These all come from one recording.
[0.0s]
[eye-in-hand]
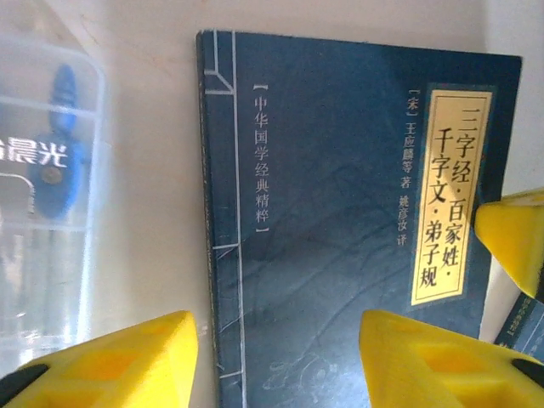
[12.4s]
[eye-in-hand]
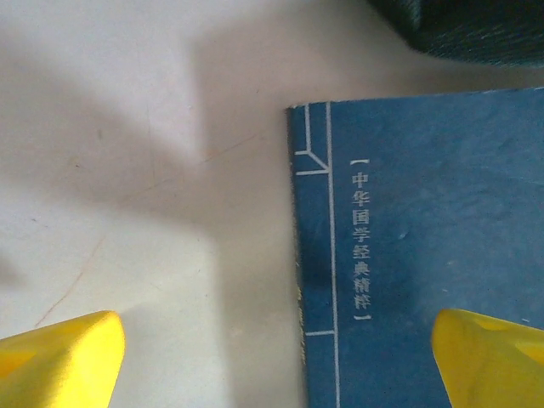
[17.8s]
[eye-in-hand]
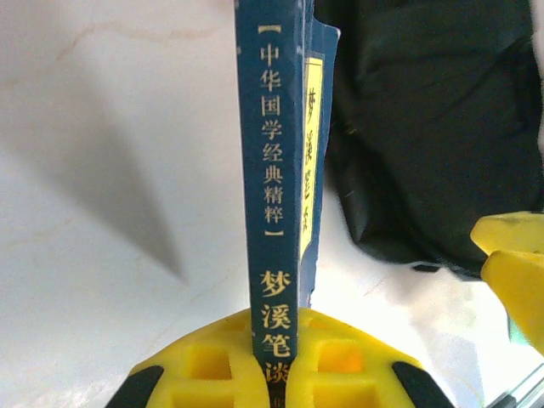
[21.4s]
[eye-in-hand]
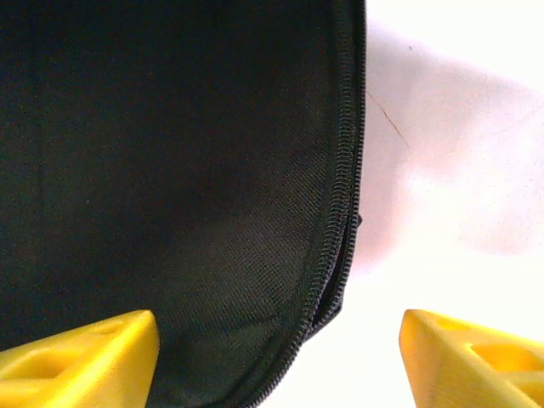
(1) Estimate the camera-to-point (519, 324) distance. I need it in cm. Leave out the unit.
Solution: 20.2
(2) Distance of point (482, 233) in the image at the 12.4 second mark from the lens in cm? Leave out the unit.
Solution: 9.7
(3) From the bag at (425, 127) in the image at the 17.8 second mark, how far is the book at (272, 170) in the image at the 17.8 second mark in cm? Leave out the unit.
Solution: 27.5
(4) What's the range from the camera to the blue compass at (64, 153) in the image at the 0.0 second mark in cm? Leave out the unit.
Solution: 8.6
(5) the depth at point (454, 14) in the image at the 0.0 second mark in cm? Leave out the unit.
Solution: 13.5
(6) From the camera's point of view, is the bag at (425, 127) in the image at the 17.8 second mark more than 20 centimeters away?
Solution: yes
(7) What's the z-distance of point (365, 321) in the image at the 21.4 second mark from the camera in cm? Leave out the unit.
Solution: 19.6
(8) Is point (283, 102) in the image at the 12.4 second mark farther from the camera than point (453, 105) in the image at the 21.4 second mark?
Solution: no
